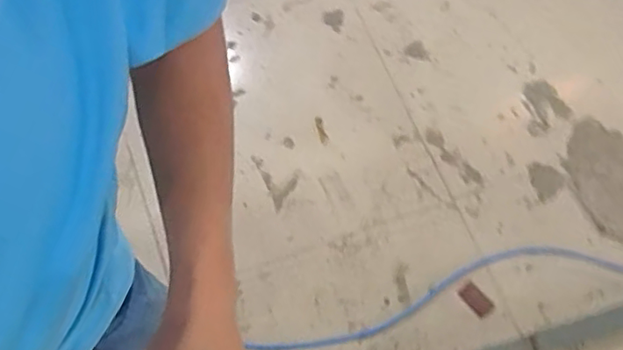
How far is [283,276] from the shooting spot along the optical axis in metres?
1.513

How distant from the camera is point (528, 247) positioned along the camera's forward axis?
163.3cm

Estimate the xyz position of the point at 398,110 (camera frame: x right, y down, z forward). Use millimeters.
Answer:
(253, -187, 1750)

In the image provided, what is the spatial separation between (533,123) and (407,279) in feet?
2.058

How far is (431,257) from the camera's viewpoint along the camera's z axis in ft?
5.201

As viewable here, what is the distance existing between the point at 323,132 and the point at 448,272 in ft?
1.661

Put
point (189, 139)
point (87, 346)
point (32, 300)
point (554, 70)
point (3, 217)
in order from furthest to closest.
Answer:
point (554, 70) → point (87, 346) → point (189, 139) → point (32, 300) → point (3, 217)

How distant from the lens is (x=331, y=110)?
1.727 meters

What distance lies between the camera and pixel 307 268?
5.036 ft

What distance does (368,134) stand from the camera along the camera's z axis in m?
1.705

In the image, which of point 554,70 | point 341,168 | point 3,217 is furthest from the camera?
point 554,70

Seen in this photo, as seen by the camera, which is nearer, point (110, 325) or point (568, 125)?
point (110, 325)

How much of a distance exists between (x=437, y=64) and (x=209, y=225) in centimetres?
154.7

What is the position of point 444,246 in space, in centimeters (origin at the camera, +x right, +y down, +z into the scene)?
(34.9, 18.9, 159.8)

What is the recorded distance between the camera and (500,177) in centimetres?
169.5

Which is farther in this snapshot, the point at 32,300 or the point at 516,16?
the point at 516,16

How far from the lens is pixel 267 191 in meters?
1.593

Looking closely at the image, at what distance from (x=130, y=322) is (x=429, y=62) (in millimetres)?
1370

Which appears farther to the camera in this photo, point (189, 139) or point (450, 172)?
point (450, 172)

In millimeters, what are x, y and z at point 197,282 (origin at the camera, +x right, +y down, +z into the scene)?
(-71, 67, 369)

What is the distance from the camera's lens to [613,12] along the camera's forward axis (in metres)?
1.962

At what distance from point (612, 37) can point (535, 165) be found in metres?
0.540

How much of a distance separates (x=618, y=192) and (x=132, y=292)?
1.504 meters
